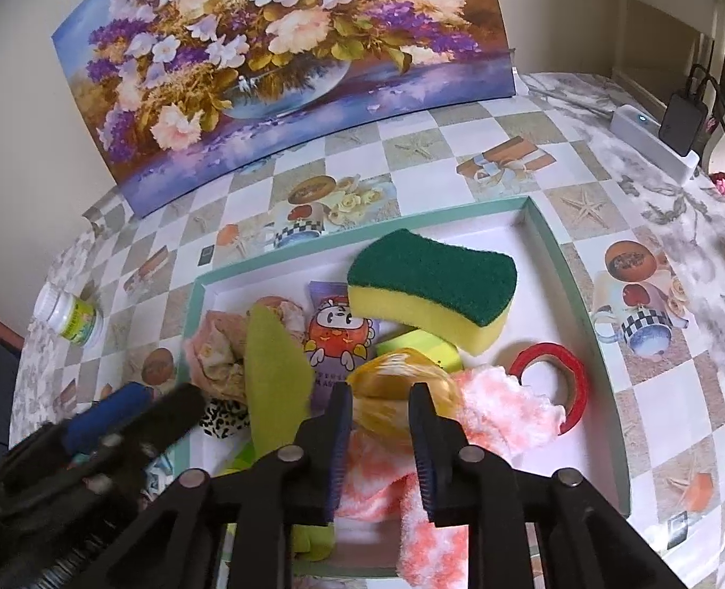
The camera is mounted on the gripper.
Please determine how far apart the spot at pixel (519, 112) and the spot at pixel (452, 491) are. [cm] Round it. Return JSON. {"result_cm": 40}
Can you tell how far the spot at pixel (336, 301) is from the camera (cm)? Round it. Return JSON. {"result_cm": 23}
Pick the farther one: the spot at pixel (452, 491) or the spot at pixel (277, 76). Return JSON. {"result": "spot at pixel (277, 76)"}
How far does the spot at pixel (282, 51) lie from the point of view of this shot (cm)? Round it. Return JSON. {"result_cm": 30}
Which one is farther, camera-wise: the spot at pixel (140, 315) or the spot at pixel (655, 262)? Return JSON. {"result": "spot at pixel (140, 315)"}
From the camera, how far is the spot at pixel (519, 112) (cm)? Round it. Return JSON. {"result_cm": 32}
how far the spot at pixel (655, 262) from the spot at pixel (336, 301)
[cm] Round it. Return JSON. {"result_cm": 27}
